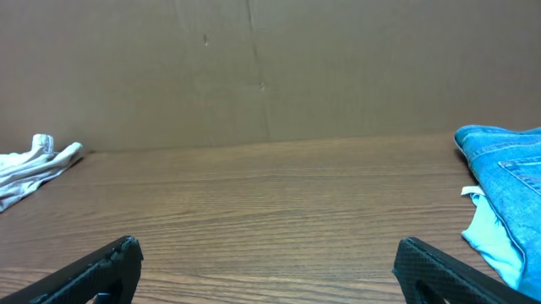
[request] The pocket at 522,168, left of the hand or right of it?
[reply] right
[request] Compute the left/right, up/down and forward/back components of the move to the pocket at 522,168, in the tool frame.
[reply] Right 13.4 in, then down 4.0 in, then forward 9.9 in
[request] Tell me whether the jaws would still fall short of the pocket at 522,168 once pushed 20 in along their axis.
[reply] No
